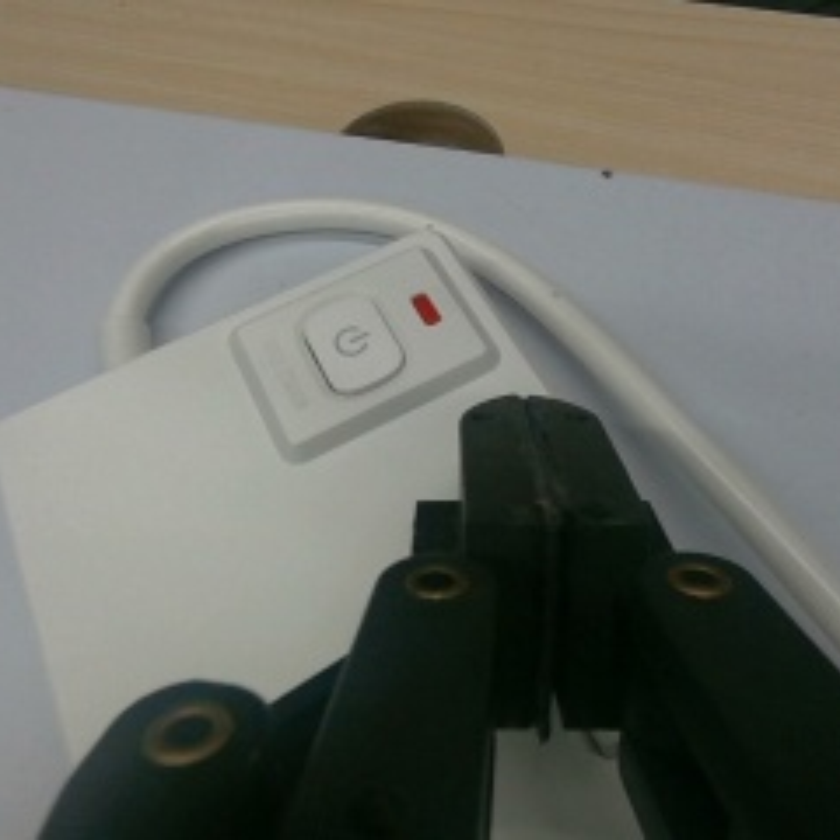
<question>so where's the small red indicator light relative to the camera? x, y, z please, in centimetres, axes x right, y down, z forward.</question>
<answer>(-0.5, -1.9, 12.7)</answer>
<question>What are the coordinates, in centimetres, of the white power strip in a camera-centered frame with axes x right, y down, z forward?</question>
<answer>(-3.7, 0.9, 11.7)</answer>
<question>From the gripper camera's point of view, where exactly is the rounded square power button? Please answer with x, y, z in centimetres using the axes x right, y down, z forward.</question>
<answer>(-1.8, -1.4, 12.5)</answer>
